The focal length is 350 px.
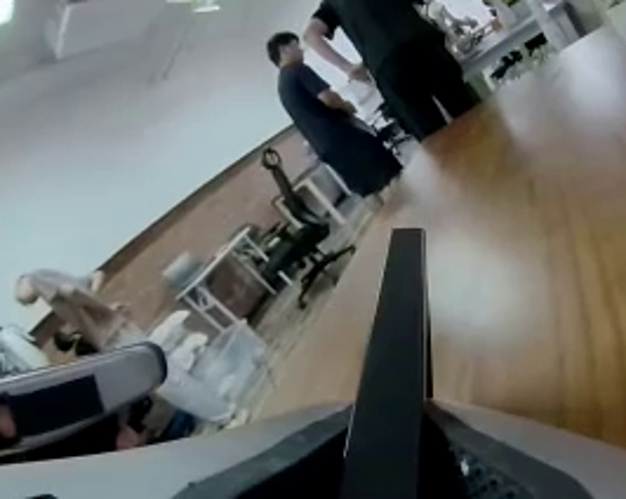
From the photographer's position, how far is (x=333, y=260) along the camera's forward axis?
3012mm

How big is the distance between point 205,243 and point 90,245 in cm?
113.6

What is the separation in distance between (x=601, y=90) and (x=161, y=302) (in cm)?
355.0

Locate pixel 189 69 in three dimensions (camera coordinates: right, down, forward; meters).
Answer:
(-1.634, -2.232, 4.191)

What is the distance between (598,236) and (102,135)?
4.09m

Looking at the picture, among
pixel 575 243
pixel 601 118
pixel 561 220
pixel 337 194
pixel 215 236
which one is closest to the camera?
pixel 575 243

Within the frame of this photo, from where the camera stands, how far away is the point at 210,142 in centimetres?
413.9

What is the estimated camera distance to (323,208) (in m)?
4.46

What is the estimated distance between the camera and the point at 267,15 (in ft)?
15.29

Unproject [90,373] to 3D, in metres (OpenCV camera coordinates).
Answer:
(-0.105, 0.058, 0.156)

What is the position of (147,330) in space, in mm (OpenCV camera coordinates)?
(-1504, 730, 3149)

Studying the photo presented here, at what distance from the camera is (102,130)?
3.37m

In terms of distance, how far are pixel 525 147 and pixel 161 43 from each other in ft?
15.66

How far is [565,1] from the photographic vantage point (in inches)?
43.74

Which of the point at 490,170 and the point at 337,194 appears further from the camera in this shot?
the point at 337,194

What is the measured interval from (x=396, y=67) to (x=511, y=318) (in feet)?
4.48

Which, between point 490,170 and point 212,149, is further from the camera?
point 212,149

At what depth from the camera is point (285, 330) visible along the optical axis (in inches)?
111.95

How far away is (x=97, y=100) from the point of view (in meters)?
3.38

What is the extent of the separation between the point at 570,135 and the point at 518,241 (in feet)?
0.53

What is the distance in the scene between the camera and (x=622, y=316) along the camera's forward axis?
5.23 inches

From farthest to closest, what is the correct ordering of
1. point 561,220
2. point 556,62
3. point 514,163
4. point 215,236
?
point 215,236, point 556,62, point 514,163, point 561,220

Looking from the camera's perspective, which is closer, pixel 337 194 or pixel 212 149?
pixel 212 149
